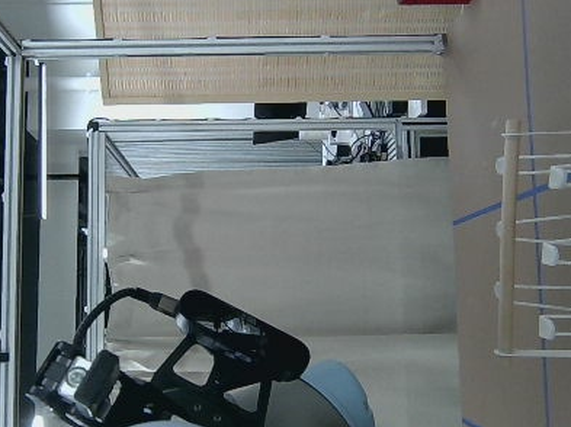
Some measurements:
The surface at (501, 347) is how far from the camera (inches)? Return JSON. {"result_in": 28.2}
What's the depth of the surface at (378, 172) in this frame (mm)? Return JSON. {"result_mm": 2028}
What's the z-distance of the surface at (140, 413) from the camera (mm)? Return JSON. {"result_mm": 342}
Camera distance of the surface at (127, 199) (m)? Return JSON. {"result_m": 2.012}
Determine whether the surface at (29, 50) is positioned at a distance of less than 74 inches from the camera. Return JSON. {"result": true}
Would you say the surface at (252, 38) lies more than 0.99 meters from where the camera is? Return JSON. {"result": true}
